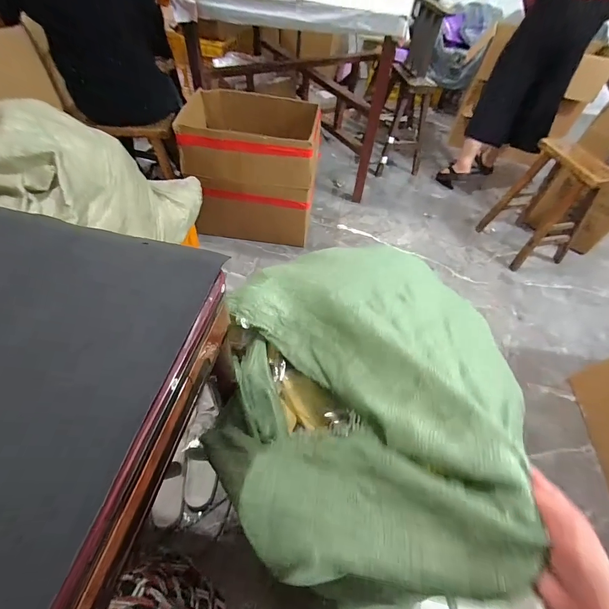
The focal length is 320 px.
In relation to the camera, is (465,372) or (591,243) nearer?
(465,372)

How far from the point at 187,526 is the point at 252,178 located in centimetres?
125.8

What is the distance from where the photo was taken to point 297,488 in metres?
0.456

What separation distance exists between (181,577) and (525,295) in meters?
1.663

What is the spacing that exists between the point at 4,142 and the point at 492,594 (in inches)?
44.16

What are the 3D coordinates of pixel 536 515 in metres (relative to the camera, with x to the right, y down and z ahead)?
(0.210, 0.191, 0.287)

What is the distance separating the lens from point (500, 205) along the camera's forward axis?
160.1 centimetres

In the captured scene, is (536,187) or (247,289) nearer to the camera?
(247,289)

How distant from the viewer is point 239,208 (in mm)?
1461

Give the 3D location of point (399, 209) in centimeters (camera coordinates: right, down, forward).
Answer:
(57.6, -57.9, 193.0)

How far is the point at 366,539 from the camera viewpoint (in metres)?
0.351

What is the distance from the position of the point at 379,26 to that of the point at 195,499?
1.768 metres

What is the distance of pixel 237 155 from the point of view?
50.41 inches

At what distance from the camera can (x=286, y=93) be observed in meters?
1.849

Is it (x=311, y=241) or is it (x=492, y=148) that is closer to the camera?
(x=311, y=241)

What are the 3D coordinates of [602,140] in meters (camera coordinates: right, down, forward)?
(1.375, -0.756, 1.466)

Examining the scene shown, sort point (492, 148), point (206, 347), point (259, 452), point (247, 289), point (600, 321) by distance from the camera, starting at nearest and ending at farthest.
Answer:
point (206, 347) < point (259, 452) < point (247, 289) < point (600, 321) < point (492, 148)

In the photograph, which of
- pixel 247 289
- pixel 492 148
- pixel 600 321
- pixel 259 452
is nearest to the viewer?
pixel 259 452

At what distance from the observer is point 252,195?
4.645 feet

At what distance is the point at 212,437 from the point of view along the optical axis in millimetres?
662

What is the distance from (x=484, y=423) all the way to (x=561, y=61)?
2.197 meters

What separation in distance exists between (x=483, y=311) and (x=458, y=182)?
1059 mm

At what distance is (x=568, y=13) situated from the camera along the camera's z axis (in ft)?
4.945
